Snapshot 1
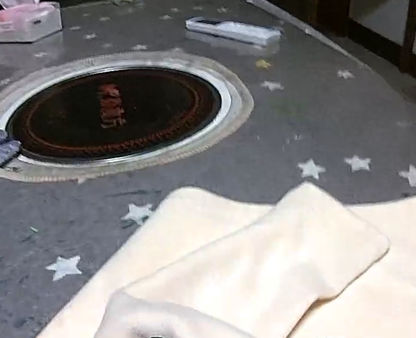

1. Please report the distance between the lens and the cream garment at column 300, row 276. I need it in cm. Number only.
23.6
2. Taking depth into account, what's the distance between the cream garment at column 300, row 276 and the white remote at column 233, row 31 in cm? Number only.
49.7
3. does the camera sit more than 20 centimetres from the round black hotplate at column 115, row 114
yes
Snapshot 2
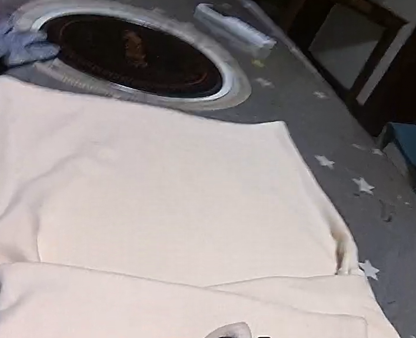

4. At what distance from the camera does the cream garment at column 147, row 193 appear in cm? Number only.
29.7
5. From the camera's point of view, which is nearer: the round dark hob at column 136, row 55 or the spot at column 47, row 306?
spot at column 47, row 306
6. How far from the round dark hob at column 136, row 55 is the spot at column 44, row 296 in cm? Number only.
38.4
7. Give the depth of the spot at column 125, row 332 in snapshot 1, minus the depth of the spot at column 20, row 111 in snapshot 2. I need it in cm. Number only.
-14.0
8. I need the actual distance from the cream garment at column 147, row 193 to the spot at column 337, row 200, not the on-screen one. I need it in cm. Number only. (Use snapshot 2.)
20.4
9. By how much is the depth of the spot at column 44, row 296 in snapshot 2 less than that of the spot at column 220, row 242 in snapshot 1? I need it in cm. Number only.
6.3
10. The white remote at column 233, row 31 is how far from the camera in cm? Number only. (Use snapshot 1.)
65.2
